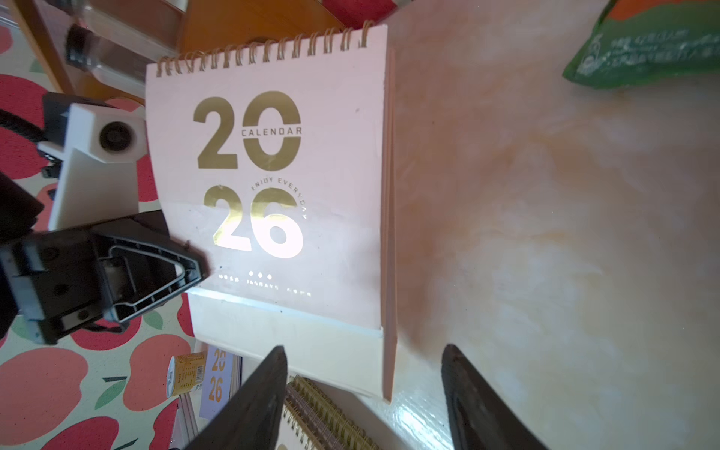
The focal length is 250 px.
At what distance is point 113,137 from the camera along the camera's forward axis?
0.472ft

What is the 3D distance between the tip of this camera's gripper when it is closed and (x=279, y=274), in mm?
69

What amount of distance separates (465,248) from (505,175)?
5.4 centimetres

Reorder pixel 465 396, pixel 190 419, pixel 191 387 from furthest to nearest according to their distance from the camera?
1. pixel 190 419
2. pixel 191 387
3. pixel 465 396

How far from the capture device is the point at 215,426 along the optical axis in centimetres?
6.3

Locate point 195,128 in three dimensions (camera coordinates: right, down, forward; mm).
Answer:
(-87, -45, 133)

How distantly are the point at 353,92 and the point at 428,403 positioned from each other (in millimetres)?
200

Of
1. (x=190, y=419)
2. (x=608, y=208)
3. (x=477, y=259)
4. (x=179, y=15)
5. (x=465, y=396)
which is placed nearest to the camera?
(x=465, y=396)

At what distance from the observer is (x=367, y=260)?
0.121 meters

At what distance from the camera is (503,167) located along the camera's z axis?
175mm

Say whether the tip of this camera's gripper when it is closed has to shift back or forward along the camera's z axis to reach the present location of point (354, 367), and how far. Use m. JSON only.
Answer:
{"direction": "forward", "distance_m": 0.052}

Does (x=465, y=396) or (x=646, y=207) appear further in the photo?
(x=646, y=207)

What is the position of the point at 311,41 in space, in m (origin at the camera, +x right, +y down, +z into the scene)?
(-0.021, -0.070, 0.106)

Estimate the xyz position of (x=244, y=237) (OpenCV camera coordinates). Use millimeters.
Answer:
(-64, 10, 139)

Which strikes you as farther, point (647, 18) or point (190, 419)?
point (190, 419)

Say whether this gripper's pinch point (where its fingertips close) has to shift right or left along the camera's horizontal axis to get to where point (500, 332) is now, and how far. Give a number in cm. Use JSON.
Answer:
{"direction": "right", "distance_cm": 8.8}

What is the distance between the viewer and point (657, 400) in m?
0.112

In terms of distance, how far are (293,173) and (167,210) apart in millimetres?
87

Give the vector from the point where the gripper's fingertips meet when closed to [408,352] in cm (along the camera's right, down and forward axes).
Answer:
(3.8, 5.0, 10.9)

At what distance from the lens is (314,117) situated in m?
0.111

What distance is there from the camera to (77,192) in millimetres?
134

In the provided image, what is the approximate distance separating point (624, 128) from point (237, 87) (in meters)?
0.199

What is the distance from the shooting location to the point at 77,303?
0.462ft

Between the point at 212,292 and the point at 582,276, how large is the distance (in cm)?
21.7

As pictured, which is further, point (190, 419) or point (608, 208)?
point (190, 419)

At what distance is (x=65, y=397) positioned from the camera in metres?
0.576

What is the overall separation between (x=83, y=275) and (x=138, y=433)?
33.57 inches
